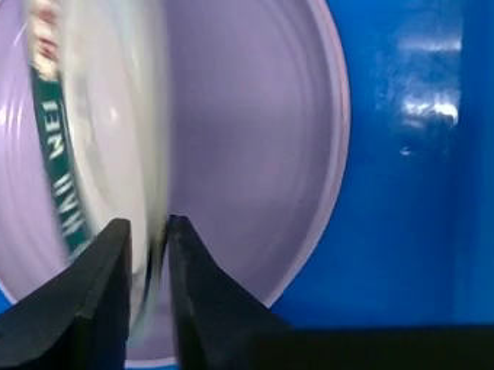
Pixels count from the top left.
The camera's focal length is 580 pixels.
Operator: Quick one: depth of the round lavender plate near column 254, row 93? Report lengths in centimeters. Number only.
Robot: 23.3
Operator: What lateral correction lines the TCP up with the round lavender plate near column 254, row 93? Report lengths in centimeters. Number only. Use signs: + is right.
Robot: 4.0
Operator: Forward distance along the tool axis, fingertips to the bright blue plastic bin near column 429, row 80? Report lengths in centimeters. Number only.
Robot: 8.5
Operator: Relative to the gripper, is the bright blue plastic bin near column 429, row 80 on the left? Reply YES or NO.
Robot: NO.
